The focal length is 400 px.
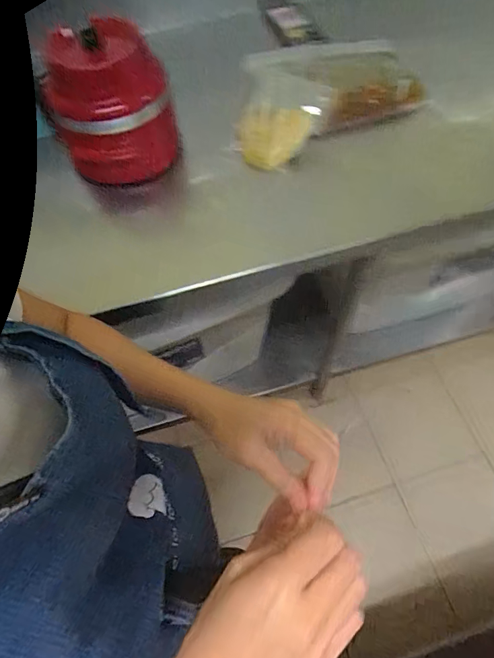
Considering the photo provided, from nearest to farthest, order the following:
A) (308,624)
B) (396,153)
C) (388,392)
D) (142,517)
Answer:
(308,624), (142,517), (396,153), (388,392)

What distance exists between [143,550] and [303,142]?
57.8 centimetres

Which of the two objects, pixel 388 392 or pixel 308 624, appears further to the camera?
pixel 388 392

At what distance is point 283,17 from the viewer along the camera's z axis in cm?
80.8

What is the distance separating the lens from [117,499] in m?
0.260

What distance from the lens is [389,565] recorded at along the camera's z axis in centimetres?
112.1

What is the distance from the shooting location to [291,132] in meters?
0.626

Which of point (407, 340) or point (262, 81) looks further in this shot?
point (407, 340)

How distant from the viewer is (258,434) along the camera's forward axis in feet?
0.888

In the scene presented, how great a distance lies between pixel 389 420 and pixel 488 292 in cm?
51.9

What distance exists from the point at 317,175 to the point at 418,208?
0.687 feet

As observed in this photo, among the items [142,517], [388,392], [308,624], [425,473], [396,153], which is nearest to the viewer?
[308,624]

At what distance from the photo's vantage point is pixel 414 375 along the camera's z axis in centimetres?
133.1

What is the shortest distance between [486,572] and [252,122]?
123.5 centimetres

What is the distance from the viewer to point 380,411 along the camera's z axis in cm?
134.2

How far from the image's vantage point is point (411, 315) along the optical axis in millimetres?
1344

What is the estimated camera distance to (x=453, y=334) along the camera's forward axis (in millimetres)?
1332

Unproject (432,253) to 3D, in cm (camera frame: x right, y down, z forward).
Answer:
(38.8, -15.7, 84.2)

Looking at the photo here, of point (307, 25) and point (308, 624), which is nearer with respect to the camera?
point (308, 624)

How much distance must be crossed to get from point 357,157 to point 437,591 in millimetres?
1096

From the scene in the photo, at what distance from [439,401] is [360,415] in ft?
0.817

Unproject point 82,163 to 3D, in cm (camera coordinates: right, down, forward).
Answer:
(-25.1, -25.3, 61.4)

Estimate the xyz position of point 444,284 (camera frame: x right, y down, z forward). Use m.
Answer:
(0.647, -0.147, 1.316)
